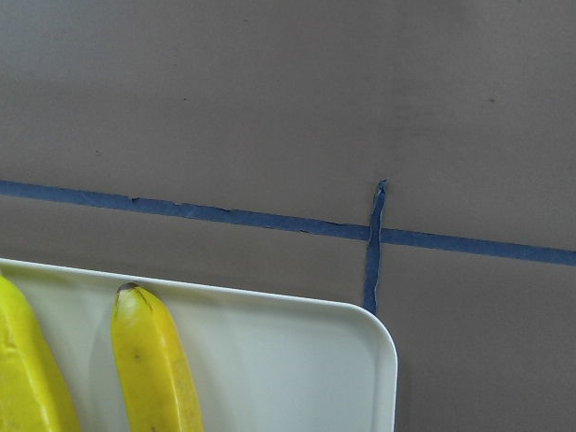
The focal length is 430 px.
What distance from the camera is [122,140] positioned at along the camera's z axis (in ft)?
1.004

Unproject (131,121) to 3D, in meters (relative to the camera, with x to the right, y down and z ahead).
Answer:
(-0.111, -0.068, 0.310)

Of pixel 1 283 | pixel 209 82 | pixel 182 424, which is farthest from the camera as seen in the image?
pixel 209 82

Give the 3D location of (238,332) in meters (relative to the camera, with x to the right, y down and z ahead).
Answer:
(-0.031, 0.074, 0.275)

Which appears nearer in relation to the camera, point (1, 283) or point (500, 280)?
point (1, 283)

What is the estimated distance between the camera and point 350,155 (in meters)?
0.306

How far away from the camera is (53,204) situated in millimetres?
294

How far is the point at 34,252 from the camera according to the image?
0.286 metres

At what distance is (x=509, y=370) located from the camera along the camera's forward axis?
273 millimetres

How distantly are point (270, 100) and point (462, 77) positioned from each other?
5.64 inches

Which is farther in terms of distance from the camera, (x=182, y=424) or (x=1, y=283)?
(x=1, y=283)

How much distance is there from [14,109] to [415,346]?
320 millimetres

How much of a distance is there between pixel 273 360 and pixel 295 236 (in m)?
0.080

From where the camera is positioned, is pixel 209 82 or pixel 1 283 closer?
pixel 1 283

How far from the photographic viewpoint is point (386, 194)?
0.299 meters

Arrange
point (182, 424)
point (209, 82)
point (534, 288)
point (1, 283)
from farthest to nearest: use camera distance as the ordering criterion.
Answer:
1. point (209, 82)
2. point (534, 288)
3. point (1, 283)
4. point (182, 424)

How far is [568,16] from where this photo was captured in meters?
0.337

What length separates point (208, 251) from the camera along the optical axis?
0.945 ft

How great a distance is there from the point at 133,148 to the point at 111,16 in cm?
11.0

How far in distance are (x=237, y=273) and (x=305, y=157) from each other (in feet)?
0.305

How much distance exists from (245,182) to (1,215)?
165 millimetres

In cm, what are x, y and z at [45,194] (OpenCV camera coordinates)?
(-16.5, -1.4, 29.6)

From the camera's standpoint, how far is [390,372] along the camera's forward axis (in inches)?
10.37
